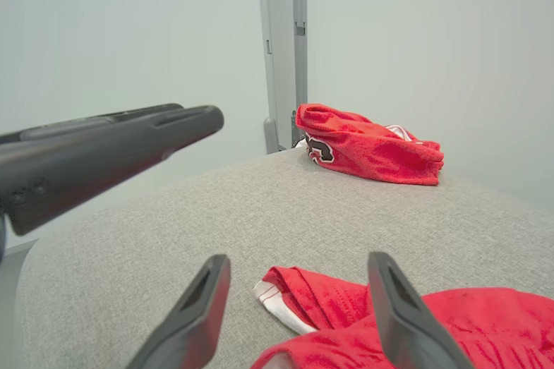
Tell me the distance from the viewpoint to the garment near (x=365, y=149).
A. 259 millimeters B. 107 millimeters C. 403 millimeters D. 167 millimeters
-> C
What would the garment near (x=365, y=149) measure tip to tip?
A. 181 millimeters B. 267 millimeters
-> A
